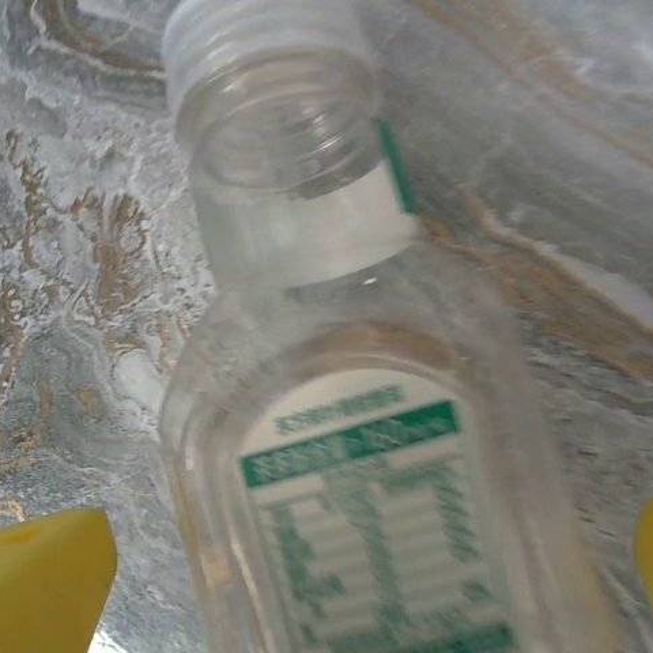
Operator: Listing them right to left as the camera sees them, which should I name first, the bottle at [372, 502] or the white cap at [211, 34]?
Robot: the bottle
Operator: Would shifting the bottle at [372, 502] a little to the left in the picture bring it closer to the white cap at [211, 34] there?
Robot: yes
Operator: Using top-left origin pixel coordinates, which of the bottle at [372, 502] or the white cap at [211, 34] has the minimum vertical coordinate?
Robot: the white cap
